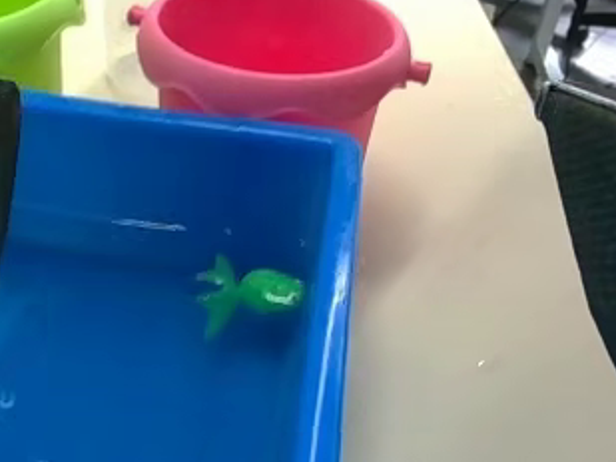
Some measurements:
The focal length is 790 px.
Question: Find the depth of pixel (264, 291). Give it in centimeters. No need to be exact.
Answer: Approximately 28 cm.

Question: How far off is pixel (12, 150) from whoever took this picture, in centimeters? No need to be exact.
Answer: Somewhere near 9 cm.

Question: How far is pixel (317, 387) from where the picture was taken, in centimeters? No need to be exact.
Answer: Close to 18 cm.

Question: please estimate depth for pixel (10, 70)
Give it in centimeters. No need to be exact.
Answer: Roughly 31 cm.

